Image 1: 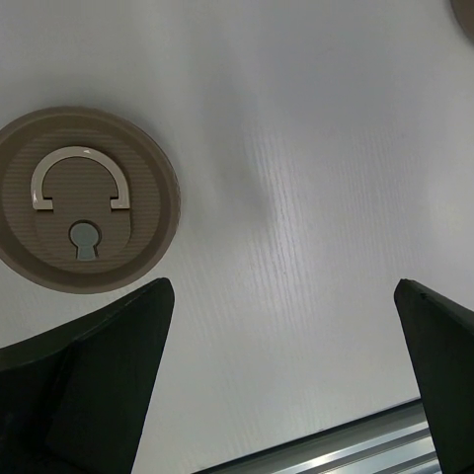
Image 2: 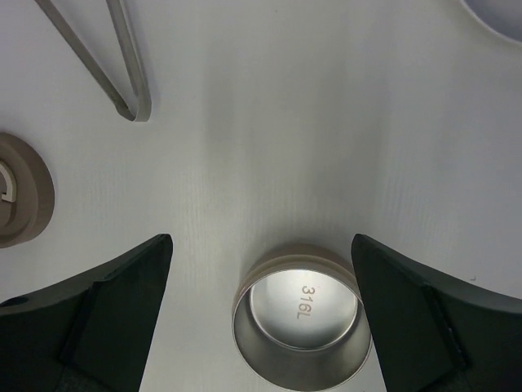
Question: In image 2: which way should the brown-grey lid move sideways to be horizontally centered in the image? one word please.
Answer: right

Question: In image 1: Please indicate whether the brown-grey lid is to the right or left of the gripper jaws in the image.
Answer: left

